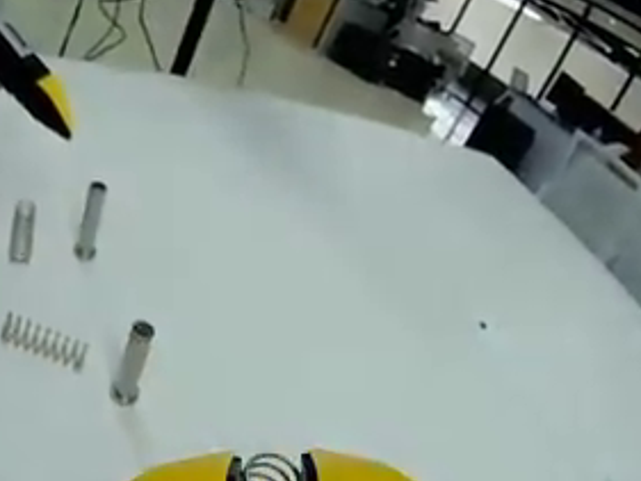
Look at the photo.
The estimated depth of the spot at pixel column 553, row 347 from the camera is 53 centimetres.
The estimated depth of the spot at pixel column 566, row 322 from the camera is 61 centimetres.
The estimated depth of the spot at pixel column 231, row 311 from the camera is 34 centimetres.
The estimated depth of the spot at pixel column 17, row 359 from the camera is 22 centimetres.
